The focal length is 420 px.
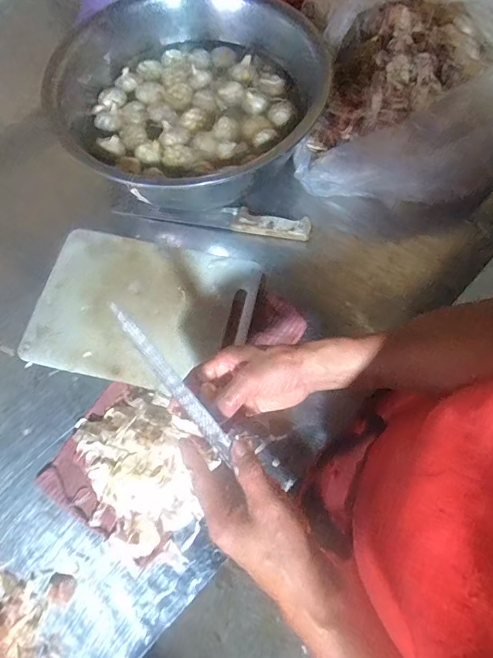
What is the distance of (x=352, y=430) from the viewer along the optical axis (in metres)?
0.589

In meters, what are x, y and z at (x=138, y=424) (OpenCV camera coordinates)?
(-0.148, 0.129, 0.593)

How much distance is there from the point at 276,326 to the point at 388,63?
469 mm

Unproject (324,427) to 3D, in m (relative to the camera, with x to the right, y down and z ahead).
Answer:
(0.111, 0.135, 0.600)

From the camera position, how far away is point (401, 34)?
66.5 cm

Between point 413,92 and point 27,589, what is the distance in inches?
35.74

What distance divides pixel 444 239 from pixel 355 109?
0.883 feet

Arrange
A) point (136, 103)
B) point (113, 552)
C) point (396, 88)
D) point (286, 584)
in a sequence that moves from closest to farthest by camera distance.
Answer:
point (286, 584) < point (113, 552) < point (396, 88) < point (136, 103)

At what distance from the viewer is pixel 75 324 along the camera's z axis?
675mm

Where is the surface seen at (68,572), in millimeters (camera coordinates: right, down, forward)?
(-232, 313, 574)

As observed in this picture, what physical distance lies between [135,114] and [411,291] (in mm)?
565

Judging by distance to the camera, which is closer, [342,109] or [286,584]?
[286,584]

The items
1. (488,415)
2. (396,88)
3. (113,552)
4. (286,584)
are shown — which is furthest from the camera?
(396,88)

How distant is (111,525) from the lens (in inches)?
22.52

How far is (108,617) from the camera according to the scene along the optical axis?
557mm

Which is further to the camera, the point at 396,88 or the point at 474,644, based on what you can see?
the point at 396,88

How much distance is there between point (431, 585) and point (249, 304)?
0.460 meters

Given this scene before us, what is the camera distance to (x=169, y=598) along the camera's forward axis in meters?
0.554

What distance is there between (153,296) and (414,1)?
64.0 centimetres

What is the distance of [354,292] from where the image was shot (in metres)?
0.679

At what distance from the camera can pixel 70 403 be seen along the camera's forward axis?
64.8 cm

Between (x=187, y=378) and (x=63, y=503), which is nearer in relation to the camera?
(x=187, y=378)

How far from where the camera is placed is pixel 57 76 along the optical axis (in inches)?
26.49
